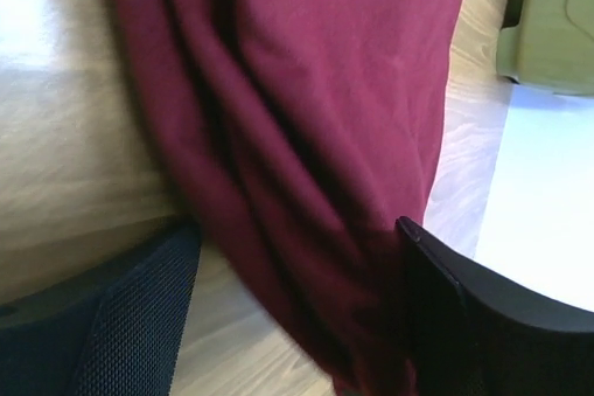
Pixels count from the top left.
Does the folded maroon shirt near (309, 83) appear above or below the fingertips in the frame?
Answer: above
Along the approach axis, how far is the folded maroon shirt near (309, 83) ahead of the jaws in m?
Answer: 0.010
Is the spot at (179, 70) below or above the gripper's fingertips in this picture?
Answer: above
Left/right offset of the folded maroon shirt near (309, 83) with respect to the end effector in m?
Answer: 0.005 to the right
